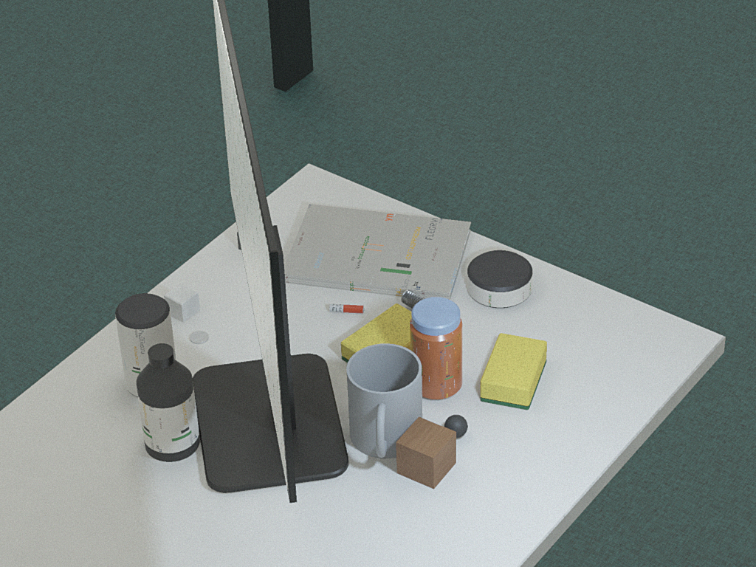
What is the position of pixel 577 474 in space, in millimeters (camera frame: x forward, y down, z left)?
(2400, 224, -235)

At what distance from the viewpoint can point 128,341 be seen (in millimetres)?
2463

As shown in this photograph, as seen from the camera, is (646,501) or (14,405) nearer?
(14,405)

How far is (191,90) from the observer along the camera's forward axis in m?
4.49

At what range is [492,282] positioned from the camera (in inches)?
103.26

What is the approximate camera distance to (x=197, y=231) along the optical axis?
4096mm

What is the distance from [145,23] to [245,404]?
236.0 cm

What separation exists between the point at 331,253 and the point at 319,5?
6.966ft

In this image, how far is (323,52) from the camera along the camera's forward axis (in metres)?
4.59

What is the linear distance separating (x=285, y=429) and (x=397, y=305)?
0.52m

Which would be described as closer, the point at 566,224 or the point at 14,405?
the point at 14,405

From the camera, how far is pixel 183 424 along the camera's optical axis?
240.5 centimetres

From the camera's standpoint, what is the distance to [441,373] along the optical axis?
97.30 inches

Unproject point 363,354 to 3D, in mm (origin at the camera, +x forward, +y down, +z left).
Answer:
(2426, 84, 17)

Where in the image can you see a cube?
[426,452]

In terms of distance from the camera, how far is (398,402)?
2.38 meters

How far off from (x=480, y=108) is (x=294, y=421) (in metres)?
2.05

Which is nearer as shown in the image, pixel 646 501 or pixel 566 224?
pixel 646 501
